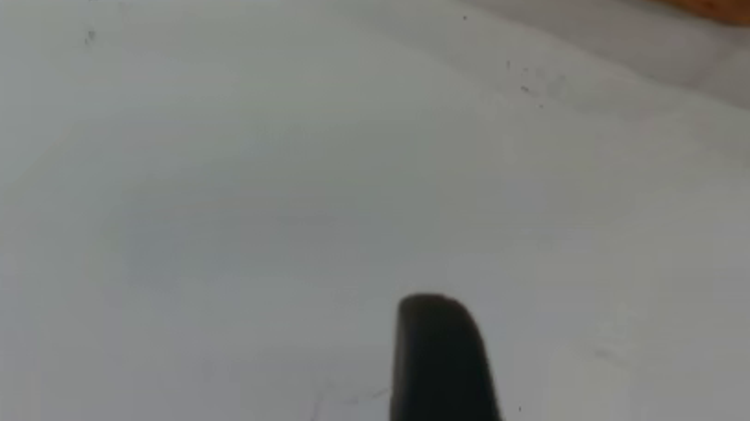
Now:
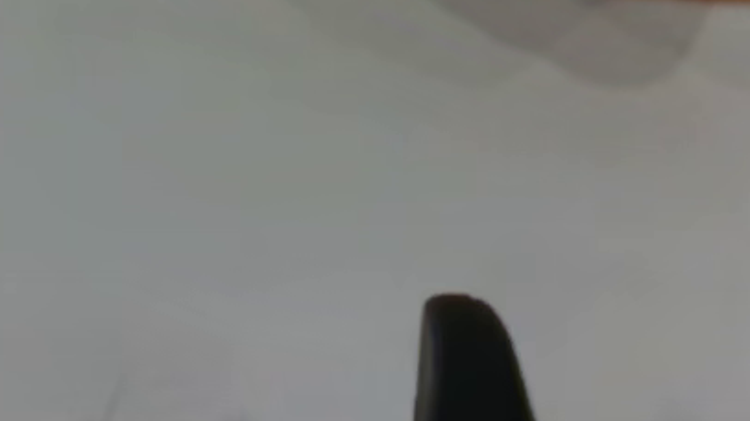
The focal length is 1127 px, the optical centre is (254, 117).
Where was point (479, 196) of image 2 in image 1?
[650, 222]
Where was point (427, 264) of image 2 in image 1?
[606, 287]
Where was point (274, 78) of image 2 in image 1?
[438, 128]
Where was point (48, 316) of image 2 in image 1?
[248, 348]
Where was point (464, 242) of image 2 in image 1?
[641, 265]
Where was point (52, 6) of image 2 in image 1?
[234, 81]
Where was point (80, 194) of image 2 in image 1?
[269, 239]
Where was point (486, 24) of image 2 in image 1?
[637, 67]
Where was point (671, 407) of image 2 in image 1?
out of view
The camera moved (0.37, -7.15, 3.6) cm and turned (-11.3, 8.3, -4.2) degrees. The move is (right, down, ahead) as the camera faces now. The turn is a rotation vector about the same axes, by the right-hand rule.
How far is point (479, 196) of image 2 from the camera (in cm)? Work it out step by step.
In image 1: (650, 222)
Lens distortion: small
With the camera's turn undone = (650, 222) rotated by (11.3, -8.3, 4.2) degrees = (473, 21)
Shift in y = 21 − 196 = -175 px
Pixels from centre = 21 − 117 = -96 px
Depth = (focal length × move down − pixels from centre × move ahead) / shift = (1127 × (-7.15) − (-96) × 3.6) / (-175) = (-8058.05 − (-345.6)) / (-175) = -7712.45 / (-175) = 44.1 cm
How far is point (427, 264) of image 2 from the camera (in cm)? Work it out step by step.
In image 1: (606, 287)
Lens distortion: small
With the camera's turn undone = (606, 287) rotated by (11.3, -8.3, 4.2) degrees = (425, 80)
Shift in y = 80 − 264 = -184 px
Pixels from centre = 80 − 117 = -37 px
Depth = (focal length × move down − pixels from centre × move ahead) / shift = (1127 × (-7.15) − (-37) × 3.6) / (-184) = (-8058.05 − (-133.2)) / (-184) = -7924.85 / (-184) = 43.1 cm
